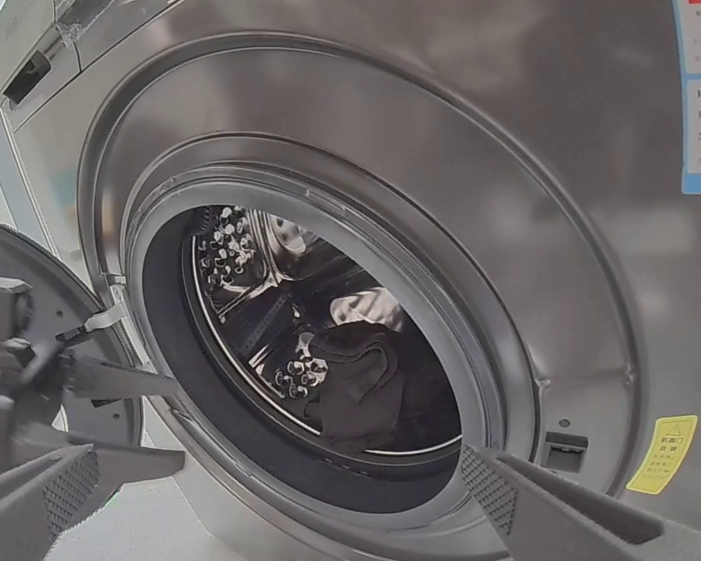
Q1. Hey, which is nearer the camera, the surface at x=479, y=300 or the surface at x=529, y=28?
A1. That would be the surface at x=529, y=28.

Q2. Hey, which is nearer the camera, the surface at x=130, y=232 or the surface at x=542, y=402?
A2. That would be the surface at x=542, y=402.

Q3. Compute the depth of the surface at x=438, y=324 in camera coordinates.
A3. Looks like 7.4 inches.

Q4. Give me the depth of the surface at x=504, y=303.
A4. I'd estimate 6.7 inches.

